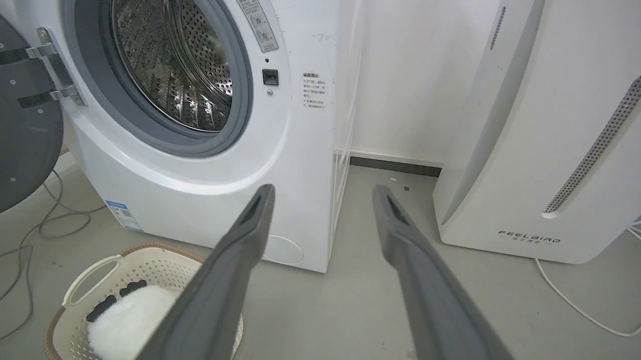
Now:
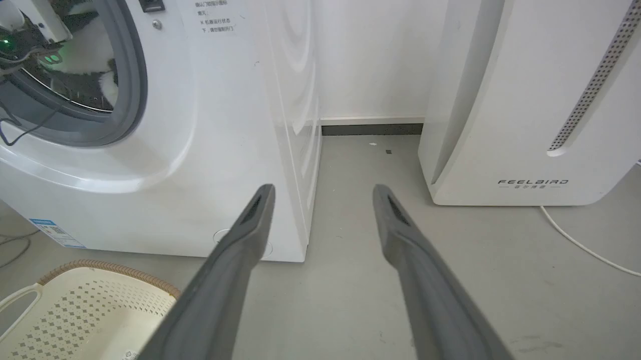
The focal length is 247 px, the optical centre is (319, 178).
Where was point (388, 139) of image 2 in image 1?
[407, 177]
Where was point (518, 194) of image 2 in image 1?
[516, 245]
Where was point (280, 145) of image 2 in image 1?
[332, 180]
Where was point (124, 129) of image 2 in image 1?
[219, 149]
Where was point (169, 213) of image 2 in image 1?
[229, 215]
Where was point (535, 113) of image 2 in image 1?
[533, 181]
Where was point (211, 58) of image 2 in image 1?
[303, 120]
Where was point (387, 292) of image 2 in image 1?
[392, 310]
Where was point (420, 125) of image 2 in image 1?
[438, 169]
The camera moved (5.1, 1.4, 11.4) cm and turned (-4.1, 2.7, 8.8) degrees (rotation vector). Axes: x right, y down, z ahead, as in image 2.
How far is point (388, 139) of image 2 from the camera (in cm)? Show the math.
Same point in image 1: (407, 177)
Lens distortion: small
Without the rotation = (407, 177) rotated by (4.1, -2.7, -8.8) degrees = (392, 147)
Disparity in y = 147 - 139 = 8 px, too small to triangulate
Depth ≈ 85.7 cm
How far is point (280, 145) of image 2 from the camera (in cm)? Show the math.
Same point in image 1: (332, 180)
Lens distortion: small
Without the rotation = (332, 180) rotated by (4.1, -2.7, -8.8) degrees = (319, 161)
Disparity in x = 319 - 280 = 39 px
Pixels from centre = 319 - 319 = 0 px
Depth = (focal length · move right - pixels from centre · move ahead) / disparity = (247 · 5.1 - 0 · 11.4) / 39 = (1259.7 - 0) / 39 = 1259.7 / 39 = 32.3 cm
